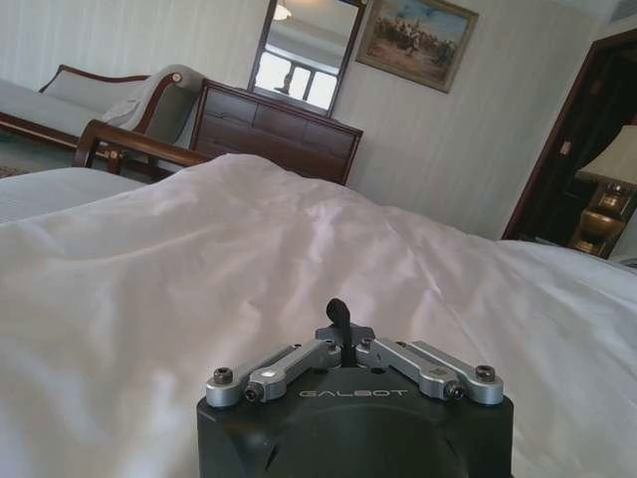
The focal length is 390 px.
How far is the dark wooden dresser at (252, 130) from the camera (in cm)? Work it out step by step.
Real size ≈ 114.0 cm
Edges: (197, 114), (352, 160)
Size in pixels = √((352 - 197)² + (160 - 114)²) = 162 px
Distance from the camera = focal length · real size / size in pixels = 390 · 114.0 / 162 = 274.4 cm
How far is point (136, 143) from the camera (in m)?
1.35
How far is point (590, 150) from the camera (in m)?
3.14
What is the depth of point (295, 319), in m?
0.38
